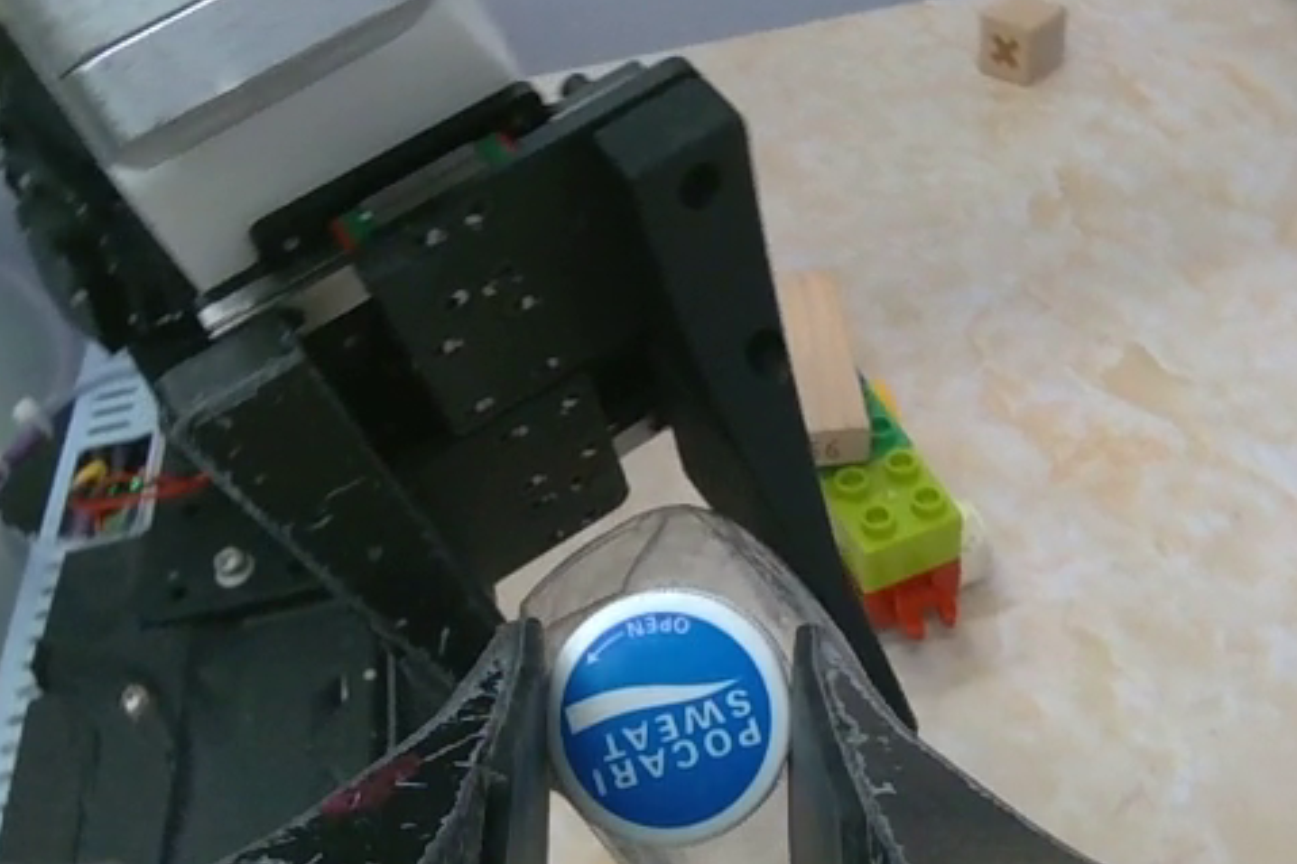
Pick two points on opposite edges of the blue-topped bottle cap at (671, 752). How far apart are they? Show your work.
Real size ≈ 2.9 cm
Endpoints: (671, 591), (671, 843)
Size in the image = 843 − 591 = 252 px
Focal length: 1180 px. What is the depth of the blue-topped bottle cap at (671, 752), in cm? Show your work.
Distance from the camera = focal length × real size / size in the image = 1180 × 2.9 / 252 = 13.6 cm
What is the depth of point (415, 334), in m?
0.185
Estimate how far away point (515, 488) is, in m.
0.225
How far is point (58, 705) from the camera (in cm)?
37.3
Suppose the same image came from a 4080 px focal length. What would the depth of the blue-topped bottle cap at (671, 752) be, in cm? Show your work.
Distance from the camera = focal length × real size / size in the image = 4080 × 2.9 / 252 = 47.0 cm
